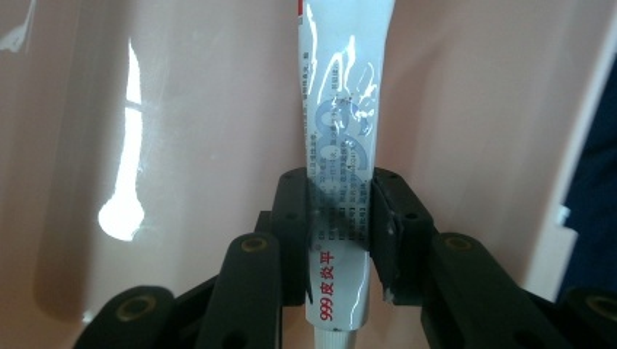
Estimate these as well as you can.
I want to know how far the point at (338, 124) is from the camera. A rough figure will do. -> That's 9 cm.
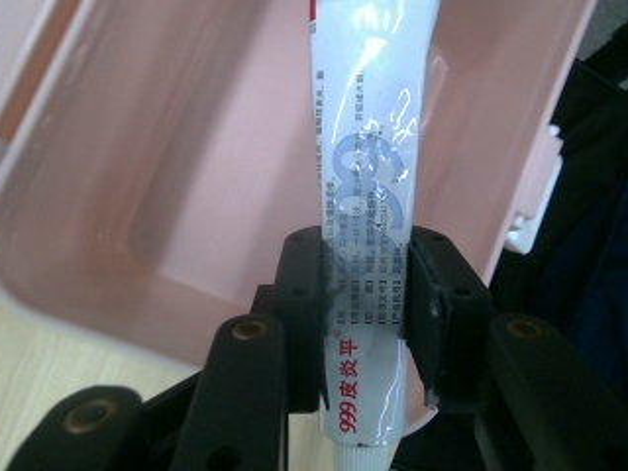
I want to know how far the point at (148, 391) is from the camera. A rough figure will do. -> That's 25 cm.
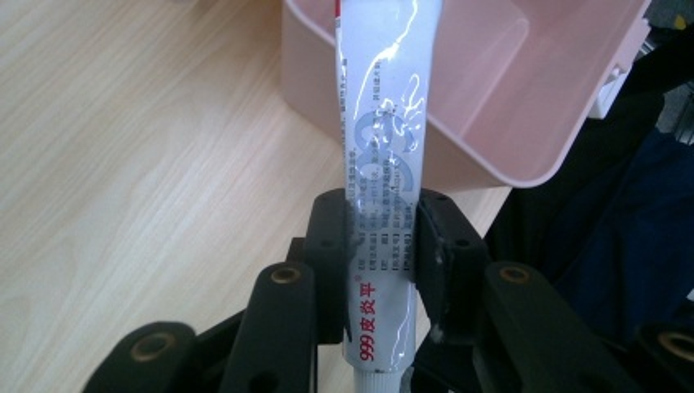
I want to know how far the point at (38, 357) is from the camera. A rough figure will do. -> That's 22 cm.
